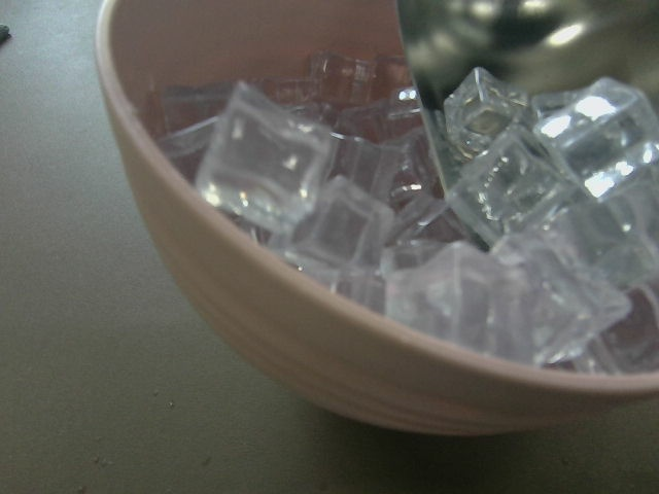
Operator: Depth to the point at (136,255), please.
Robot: Maybe 247 millimeters.
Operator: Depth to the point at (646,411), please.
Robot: Maybe 190 millimeters.
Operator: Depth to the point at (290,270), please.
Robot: Maybe 83 millimeters.
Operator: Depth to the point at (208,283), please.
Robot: Maybe 102 millimeters.
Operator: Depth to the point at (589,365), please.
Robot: Maybe 96 millimeters.
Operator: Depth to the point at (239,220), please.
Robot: Maybe 124 millimeters.
